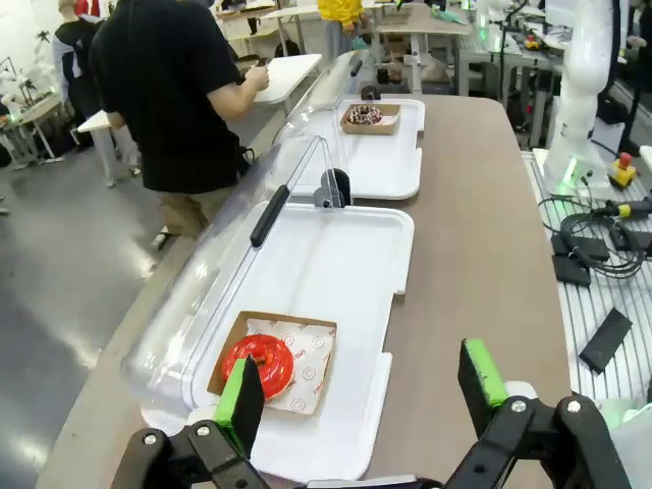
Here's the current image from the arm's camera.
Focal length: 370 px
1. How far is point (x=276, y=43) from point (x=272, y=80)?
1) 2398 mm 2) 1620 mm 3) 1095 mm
1
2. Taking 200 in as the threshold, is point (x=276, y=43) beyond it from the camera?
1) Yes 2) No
2
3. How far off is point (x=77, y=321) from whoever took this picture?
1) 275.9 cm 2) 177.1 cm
2
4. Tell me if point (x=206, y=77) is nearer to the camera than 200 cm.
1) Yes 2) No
1
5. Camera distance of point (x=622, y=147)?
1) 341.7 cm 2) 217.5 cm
2
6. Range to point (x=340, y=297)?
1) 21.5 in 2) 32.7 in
1
